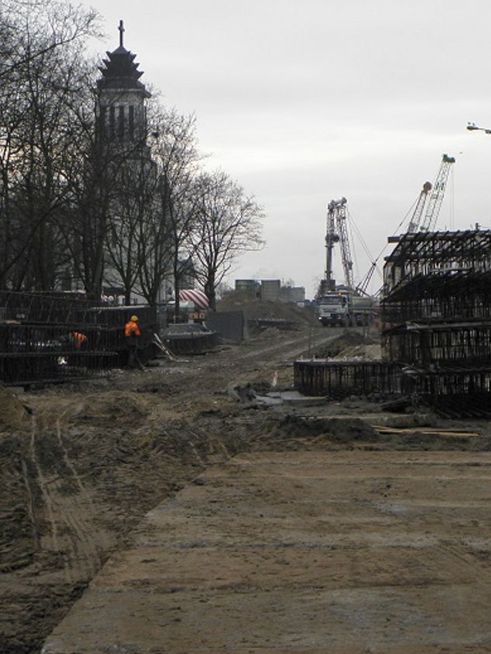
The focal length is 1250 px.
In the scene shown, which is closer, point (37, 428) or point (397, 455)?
point (397, 455)

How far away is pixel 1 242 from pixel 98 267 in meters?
5.18

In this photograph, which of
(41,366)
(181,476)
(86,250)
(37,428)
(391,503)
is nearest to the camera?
(391,503)

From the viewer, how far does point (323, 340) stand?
73964 millimetres

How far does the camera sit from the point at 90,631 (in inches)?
270

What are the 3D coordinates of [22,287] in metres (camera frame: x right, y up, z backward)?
(-10.30, 1.82, -57.73)

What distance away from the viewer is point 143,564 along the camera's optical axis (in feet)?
29.0

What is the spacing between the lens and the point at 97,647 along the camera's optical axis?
6.53 meters

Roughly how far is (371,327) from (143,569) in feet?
224

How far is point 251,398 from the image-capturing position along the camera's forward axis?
27.7 m

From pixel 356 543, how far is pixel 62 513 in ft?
10.9

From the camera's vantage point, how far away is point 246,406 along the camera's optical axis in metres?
25.1

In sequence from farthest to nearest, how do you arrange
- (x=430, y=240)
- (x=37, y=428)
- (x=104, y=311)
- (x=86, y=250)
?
(x=86, y=250) → (x=104, y=311) → (x=430, y=240) → (x=37, y=428)

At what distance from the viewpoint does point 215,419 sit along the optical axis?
22.0m

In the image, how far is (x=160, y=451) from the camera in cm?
1665

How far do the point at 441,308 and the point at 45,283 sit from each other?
35297mm

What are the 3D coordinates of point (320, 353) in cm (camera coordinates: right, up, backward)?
(300, -104, -4998)

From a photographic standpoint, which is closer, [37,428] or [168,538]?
[168,538]

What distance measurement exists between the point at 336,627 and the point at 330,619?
0.62ft

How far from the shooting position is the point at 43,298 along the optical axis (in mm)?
37166

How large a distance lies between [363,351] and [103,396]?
14816 mm

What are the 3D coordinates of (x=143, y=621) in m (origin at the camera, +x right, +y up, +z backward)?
(-0.57, -1.65, -7.12)
